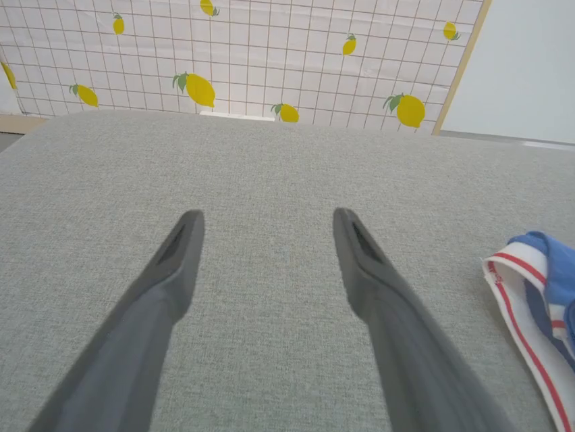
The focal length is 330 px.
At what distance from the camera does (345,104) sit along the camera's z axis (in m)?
0.909

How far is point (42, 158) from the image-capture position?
0.318m

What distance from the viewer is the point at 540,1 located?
901mm

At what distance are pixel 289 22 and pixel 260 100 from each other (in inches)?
8.23

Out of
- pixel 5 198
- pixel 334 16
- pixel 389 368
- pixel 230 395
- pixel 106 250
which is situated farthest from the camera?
pixel 334 16

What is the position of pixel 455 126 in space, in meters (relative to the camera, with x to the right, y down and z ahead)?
(0.566, -0.305, 1.145)

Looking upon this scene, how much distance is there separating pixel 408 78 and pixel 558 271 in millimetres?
776

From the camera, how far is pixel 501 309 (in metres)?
0.217

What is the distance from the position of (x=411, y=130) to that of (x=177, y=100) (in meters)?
0.676

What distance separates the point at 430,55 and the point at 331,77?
0.808ft

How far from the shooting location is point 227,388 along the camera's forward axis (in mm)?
176

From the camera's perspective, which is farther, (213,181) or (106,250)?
(213,181)

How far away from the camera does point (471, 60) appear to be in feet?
3.282

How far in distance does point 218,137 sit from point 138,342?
333 mm

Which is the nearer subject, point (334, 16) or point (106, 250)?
point (106, 250)

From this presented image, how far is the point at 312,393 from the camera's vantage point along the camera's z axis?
18.0 centimetres

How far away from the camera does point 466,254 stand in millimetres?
263

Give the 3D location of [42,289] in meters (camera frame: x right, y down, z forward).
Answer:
(-0.161, 0.048, 0.202)

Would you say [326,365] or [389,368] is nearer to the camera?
[389,368]

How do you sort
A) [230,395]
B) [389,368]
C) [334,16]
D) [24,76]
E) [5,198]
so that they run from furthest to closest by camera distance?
[24,76]
[334,16]
[5,198]
[230,395]
[389,368]

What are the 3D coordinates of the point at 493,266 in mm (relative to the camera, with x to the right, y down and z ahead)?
(135, 32, 230)

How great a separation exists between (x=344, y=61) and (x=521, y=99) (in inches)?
25.73

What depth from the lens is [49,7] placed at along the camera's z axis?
730 millimetres
